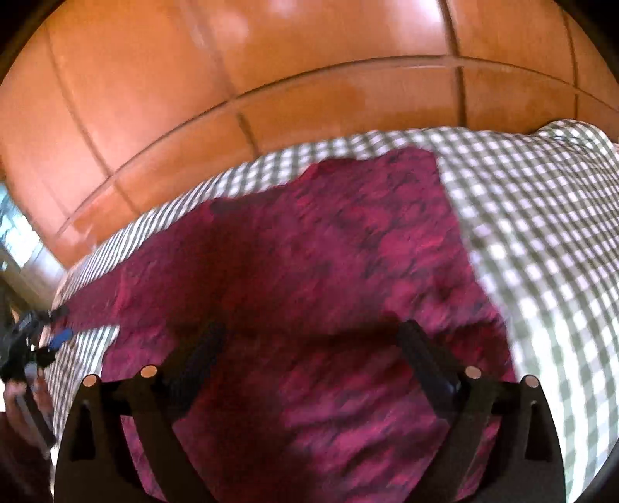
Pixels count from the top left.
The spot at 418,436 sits 8 centimeters from the camera.
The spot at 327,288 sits 16 centimeters from the camera.
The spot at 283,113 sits 36 centimeters from the camera.
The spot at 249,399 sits 12 centimeters from the camera.
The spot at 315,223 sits 20 centimeters from the camera.
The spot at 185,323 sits 19 centimeters from the camera.
